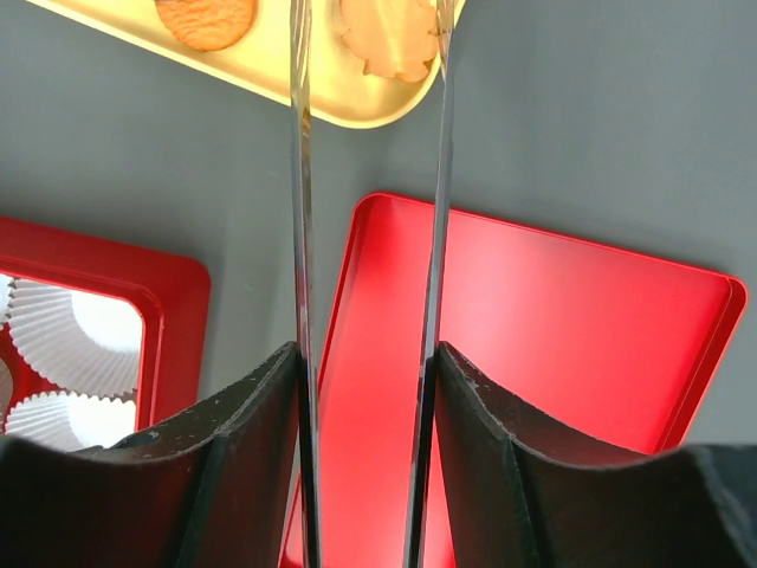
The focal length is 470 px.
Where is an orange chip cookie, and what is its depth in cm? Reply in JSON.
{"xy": [206, 24], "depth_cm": 19.4}
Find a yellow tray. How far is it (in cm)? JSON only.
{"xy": [350, 99], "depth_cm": 20.8}
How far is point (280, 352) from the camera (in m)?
0.131
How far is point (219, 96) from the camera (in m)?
0.210
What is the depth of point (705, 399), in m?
0.247
